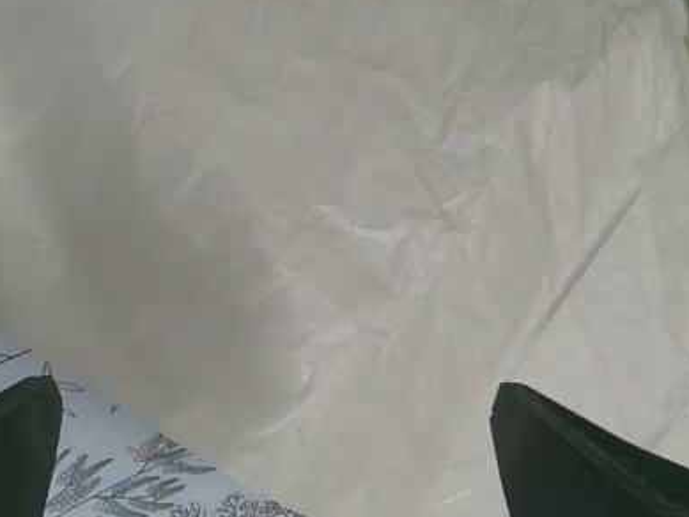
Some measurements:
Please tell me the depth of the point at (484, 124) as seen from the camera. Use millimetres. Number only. 268
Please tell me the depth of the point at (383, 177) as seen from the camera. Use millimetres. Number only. 242
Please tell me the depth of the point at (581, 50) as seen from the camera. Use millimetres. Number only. 284
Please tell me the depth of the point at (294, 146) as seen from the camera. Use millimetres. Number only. 231
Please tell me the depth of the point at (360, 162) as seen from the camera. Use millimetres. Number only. 240
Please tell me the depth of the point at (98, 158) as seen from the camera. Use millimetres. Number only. 211
